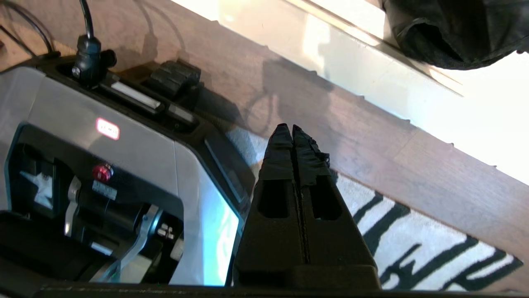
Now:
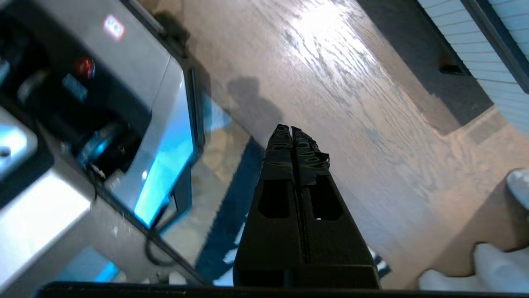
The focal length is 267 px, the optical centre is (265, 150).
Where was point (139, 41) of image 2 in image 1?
[138, 134]
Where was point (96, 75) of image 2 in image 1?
[117, 176]
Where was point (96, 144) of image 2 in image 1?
[149, 223]
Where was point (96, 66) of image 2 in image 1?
[113, 169]
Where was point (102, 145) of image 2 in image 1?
[155, 221]
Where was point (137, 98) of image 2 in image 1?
[161, 188]
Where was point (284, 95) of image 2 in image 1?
[326, 102]
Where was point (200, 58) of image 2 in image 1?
[220, 92]
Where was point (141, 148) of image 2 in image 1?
[186, 232]
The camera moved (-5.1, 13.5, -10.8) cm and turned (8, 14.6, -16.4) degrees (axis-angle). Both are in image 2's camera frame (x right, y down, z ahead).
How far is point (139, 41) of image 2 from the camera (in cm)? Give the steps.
Same point in image 1: (138, 134)
Lens distortion: small
Without the rotation = (138, 134) rotated by (-8, -14.6, 16.4) degrees = (50, 120)
Shift in x = 50 - 139 = -89 px
Pixels from centre = 50 - 265 = -215 px
Depth = (focal length * move right - pixels from centre * move ahead) / shift = (267 * (-5.1) - (-215) * (-10.8)) / (-89) = (-1361.7 - 2322) / (-89) = -3683.7 / (-89) = 41.4 cm
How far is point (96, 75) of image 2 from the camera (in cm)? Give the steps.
Same point in image 1: (117, 176)
Lens distortion: small
Without the rotation = (117, 176) rotated by (-8, -14.6, 16.4) degrees = (1, 159)
Shift in x = 1 - 96 = -95 px
Pixels from centre = 1 - 265 = -264 px
Depth = (focal length * move right - pixels from centre * move ahead) / shift = (267 * (-5.1) - (-264) * (-10.8)) / (-95) = (-1361.7 - 2851.2) / (-95) = -4212.9 / (-95) = 44.3 cm
